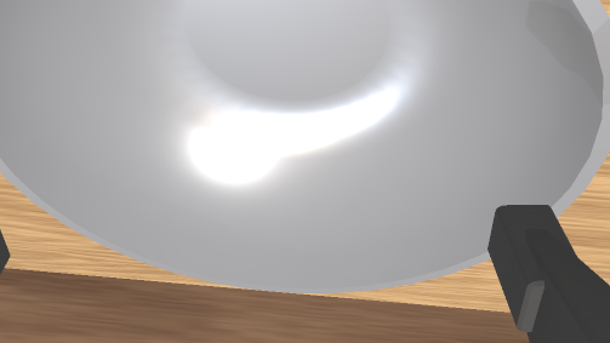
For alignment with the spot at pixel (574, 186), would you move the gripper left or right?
right
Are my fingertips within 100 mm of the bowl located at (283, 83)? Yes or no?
Yes.
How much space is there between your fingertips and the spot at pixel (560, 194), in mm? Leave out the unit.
67
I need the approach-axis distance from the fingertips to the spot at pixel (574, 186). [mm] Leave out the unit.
21
